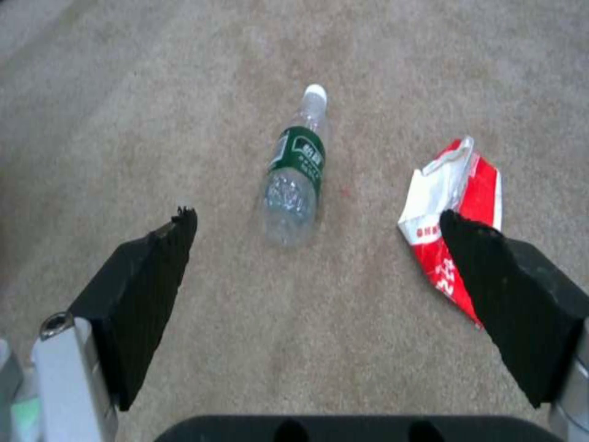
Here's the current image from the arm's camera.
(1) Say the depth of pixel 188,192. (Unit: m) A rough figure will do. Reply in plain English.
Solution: Approximately 0.36 metres.
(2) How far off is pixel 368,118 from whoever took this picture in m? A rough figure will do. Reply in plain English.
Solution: 0.41 metres.
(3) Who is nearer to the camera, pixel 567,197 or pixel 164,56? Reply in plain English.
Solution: It looks like pixel 567,197 is nearer.
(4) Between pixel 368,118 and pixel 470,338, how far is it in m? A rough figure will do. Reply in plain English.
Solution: About 0.24 metres, straight-line.
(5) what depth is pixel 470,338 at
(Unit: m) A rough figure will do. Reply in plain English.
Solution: It's roughly 0.28 metres from the lens.
